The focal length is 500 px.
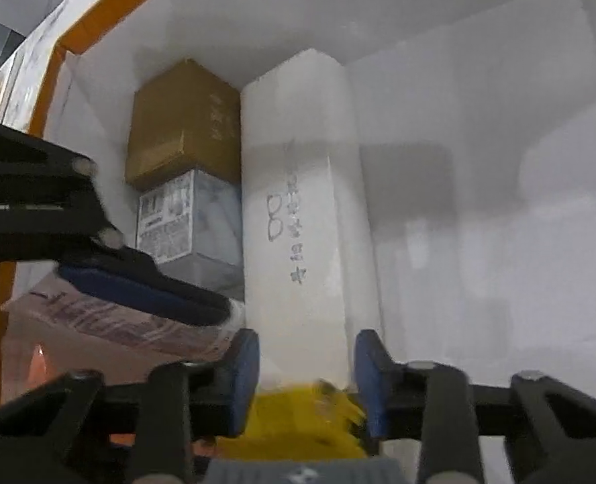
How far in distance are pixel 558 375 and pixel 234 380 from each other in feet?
0.373

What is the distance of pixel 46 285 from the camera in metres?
0.167

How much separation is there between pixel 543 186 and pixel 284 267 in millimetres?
105

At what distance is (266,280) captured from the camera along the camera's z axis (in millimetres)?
204

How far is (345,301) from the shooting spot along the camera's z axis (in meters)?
0.179

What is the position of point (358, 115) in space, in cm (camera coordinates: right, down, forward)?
(2.9, -6.0, 23.2)

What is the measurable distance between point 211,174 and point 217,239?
0.032 metres

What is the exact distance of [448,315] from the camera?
0.600ft

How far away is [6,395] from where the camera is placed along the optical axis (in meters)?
0.171

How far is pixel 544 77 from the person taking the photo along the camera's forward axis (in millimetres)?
177

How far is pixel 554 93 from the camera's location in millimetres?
174

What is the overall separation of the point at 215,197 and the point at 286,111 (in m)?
0.051

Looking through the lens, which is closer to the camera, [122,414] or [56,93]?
[122,414]

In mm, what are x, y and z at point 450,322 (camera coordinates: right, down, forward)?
(57, 31, 182)

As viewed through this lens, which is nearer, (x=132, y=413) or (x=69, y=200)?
(x=132, y=413)

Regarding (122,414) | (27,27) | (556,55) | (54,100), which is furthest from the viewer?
(27,27)

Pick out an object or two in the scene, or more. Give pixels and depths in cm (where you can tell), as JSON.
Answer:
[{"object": "yellow tape measure", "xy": [298, 419]}, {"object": "long white carton", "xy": [302, 199], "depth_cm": 20.2}]

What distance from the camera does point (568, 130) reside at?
6.61 inches
